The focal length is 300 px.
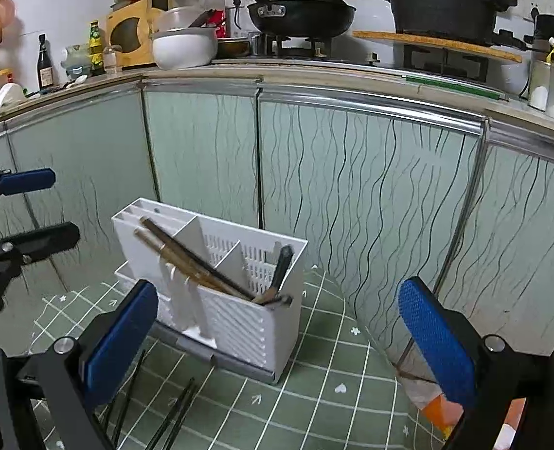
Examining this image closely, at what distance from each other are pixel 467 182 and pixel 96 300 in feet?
2.194

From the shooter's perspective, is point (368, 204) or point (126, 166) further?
point (126, 166)

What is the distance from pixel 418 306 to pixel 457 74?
0.745m

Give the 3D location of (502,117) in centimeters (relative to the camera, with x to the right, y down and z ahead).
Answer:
(34.9, -15.6, 34.2)

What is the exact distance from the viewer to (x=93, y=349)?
0.068m

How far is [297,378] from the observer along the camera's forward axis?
1.181ft

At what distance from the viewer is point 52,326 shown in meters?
0.383

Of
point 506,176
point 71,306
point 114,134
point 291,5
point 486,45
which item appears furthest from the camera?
point 114,134

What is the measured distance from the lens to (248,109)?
0.615 meters

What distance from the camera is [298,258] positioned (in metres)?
0.296

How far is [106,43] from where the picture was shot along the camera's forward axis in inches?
40.25

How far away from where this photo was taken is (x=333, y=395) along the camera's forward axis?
335mm

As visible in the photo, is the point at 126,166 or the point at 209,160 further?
the point at 126,166

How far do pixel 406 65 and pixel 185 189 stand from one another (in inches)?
28.82

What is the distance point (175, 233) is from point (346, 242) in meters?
0.412

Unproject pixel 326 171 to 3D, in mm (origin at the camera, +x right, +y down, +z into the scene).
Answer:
(99, -105, 583)

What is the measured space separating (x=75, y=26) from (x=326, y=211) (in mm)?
1315

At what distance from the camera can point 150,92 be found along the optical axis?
30.55 inches

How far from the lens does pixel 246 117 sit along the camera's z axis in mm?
629

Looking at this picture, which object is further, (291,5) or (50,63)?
(50,63)

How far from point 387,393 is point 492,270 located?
31.1cm

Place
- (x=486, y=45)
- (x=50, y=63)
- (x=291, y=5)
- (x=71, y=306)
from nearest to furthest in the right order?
(x=71, y=306)
(x=486, y=45)
(x=291, y=5)
(x=50, y=63)

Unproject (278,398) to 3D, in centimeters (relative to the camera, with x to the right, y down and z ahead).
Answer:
(0.3, 22.1, 33.5)
